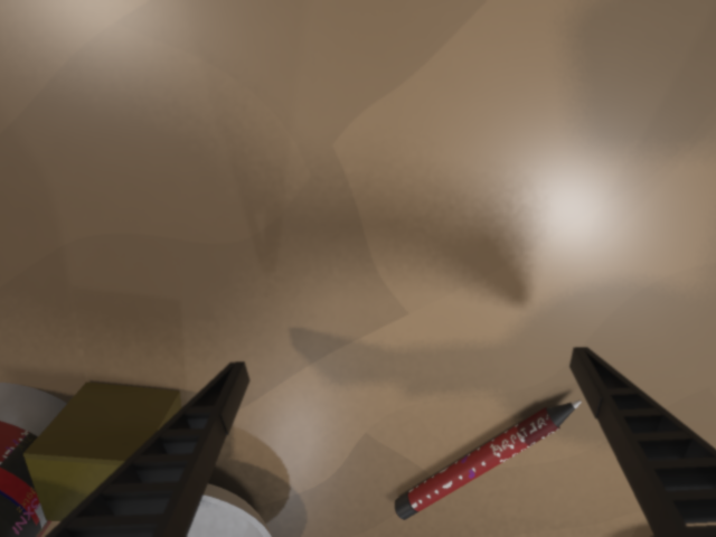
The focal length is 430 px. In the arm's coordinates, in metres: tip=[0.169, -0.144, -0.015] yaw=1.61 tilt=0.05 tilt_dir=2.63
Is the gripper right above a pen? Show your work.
Pen: at (483, 459)
Going straight down, the gripper lands at: (406, 321)
Offset right in the image ≈ 0.029 m
Offset up in the image ≈ -0.063 m
Image right, in the arm's axes = (cos(yaw), sin(yaw)) = (cos(1.61), sin(1.61)) = (-0.039, 0.999)
Image up, in the arm's axes = (-sin(yaw), cos(yaw)) = (-0.999, -0.039)
Move = offset right × image right + offset up × image up = 0.029 × (-0.039, 0.999) + (-0.063) × (-0.999, -0.039) = (0.062, 0.031) m
Goal = tip + move = (0.169, -0.144) + (0.062, 0.031) = (0.231, -0.113) m
Distance to move = √(0.062² + 0.031²) = 0.069 m
Lined up (within 0.02 m)? 0.069 ≥ 0.02, so no
